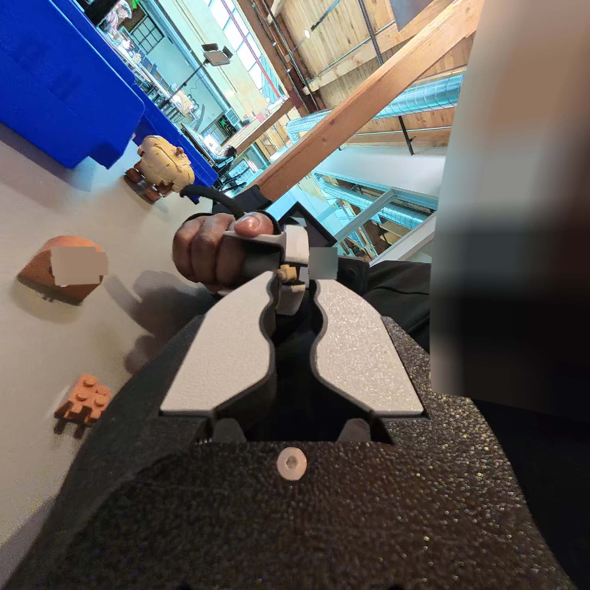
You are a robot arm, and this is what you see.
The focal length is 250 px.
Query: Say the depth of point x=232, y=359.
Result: It's about 76 mm away.
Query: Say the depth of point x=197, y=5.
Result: It's about 4471 mm away.
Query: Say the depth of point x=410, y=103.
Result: It's about 2279 mm away.
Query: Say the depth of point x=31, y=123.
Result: It's about 217 mm away.
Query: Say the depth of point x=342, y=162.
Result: It's about 4745 mm away.
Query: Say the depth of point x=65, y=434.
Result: It's about 109 mm away.
